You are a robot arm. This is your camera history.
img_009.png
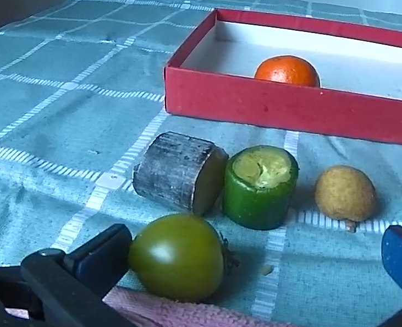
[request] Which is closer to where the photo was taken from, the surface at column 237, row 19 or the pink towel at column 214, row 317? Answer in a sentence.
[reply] Between the surface at column 237, row 19 and the pink towel at column 214, row 317, the one closer to the camera is the pink towel at column 214, row 317.
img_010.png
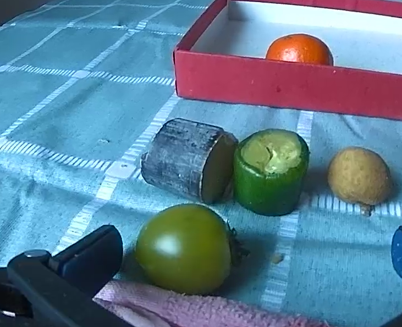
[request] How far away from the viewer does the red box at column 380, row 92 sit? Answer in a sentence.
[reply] As far as I can tell, the red box at column 380, row 92 is 23.1 centimetres from the camera.
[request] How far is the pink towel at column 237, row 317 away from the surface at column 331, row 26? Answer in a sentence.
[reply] The actual distance between the pink towel at column 237, row 317 and the surface at column 331, row 26 is close to 34.2 centimetres.
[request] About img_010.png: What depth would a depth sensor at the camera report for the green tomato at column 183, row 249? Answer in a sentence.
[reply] The distance between the lens and the green tomato at column 183, row 249 is 13.4 centimetres.
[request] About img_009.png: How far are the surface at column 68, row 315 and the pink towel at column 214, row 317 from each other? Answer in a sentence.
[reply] Measured in 3D, the distance from the surface at column 68, row 315 to the pink towel at column 214, row 317 is 6.5 centimetres.
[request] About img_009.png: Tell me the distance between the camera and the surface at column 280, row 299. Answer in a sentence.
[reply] The surface at column 280, row 299 appears at a camera distance of 15.2 centimetres.
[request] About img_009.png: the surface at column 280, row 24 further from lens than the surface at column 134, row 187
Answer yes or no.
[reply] Yes
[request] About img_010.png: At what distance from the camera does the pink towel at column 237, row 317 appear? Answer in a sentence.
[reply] The range from the camera to the pink towel at column 237, row 317 is 12.2 centimetres.
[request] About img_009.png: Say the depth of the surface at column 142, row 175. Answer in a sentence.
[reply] Relative to the camera, the surface at column 142, row 175 sits at a depth of 18.6 centimetres.
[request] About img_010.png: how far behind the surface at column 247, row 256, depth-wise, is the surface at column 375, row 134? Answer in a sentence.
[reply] The front-to-back separation from the surface at column 247, row 256 back to the surface at column 375, row 134 is 6.9 centimetres.
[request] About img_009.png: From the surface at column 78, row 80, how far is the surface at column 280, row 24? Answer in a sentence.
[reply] The straight-line distance between the surface at column 78, row 80 and the surface at column 280, row 24 is 21.5 centimetres.
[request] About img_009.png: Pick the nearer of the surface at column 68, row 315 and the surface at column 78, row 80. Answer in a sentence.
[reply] Depth-wise, of the surface at column 68, row 315 and the surface at column 78, row 80, the nearer is the surface at column 68, row 315.
